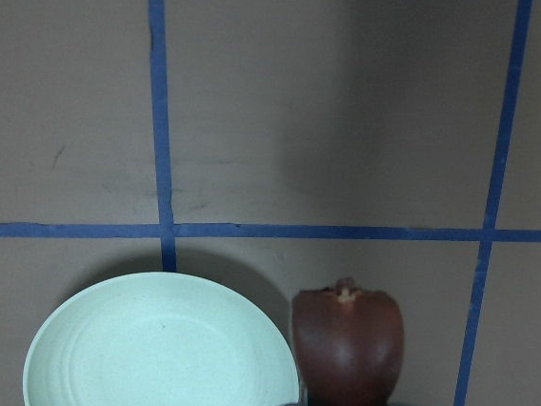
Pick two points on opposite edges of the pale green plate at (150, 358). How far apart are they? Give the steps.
Real span ≈ 18.9 cm
Edges: (23, 387), (283, 338)
Span in pixels = √((283 − 23)² + (387 − 338)²) = 265 px
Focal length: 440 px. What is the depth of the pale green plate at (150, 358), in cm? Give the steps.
Distance from the camera = focal length × real span / span in pixels = 440 × 18.9 / 265 = 31.4 cm
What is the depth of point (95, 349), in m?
0.335
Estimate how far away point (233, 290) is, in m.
0.335
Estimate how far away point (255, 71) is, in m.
0.293
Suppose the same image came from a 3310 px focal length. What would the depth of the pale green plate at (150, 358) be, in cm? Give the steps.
Distance from the camera = focal length × real span / span in pixels = 3310 × 18.9 / 265 = 236.1 cm
